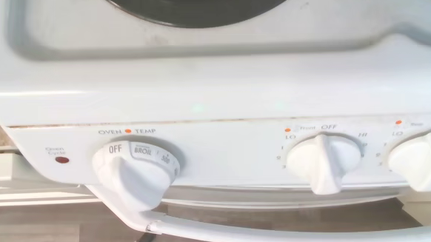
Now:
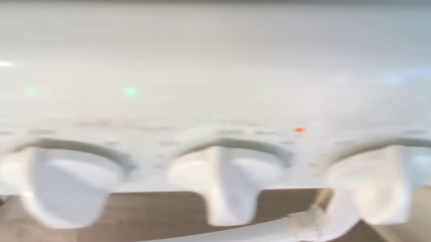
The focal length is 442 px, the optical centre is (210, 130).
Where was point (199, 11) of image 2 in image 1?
out of view
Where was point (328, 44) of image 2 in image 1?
out of view
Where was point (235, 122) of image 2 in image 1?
out of view
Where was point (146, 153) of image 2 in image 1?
out of view
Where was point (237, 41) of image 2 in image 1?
out of view
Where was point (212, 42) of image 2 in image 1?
out of view
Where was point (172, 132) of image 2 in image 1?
out of view
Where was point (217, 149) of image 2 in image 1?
out of view
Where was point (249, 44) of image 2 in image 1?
out of view
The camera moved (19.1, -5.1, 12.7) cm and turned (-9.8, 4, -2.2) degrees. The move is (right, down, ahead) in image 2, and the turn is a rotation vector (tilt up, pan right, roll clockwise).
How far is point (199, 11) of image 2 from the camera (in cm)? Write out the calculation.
In image 1: out of view, so can't triangulate
Depth ≈ 13.4 cm
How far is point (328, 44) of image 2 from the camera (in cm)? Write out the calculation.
In image 1: out of view, so can't triangulate
Depth ≈ 13.8 cm
